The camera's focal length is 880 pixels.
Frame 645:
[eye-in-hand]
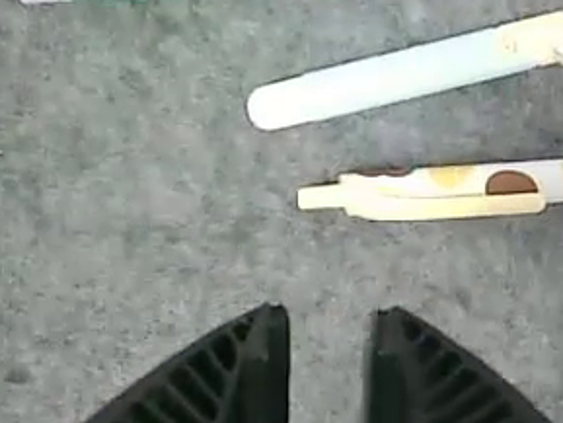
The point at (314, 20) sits 9 in from the camera.
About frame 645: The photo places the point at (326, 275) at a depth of 9 in.
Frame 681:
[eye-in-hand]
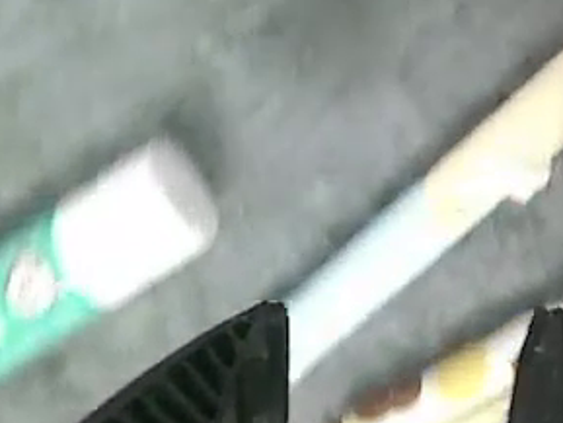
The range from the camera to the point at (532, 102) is 6 in.
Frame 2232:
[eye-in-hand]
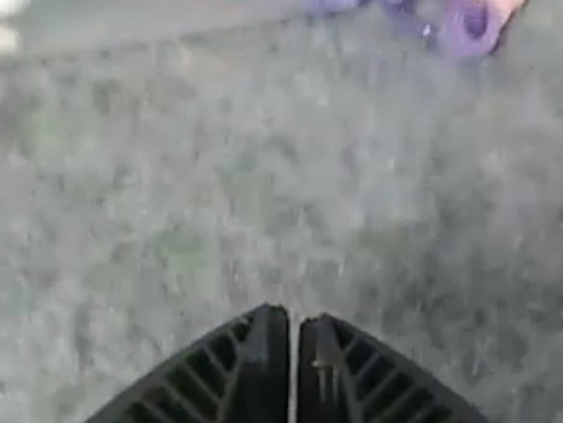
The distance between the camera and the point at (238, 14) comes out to 7 in.
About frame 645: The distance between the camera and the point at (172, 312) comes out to 9 in.
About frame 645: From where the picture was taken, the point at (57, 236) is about 9 in away.
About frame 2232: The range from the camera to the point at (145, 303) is 7 in.
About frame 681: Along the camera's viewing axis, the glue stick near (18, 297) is 7 in out.
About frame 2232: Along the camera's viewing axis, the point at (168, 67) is 7 in out.
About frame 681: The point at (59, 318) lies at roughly 7 in from the camera.
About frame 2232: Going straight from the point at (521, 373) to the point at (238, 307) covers 2 in.
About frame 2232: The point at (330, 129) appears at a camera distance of 7 in.
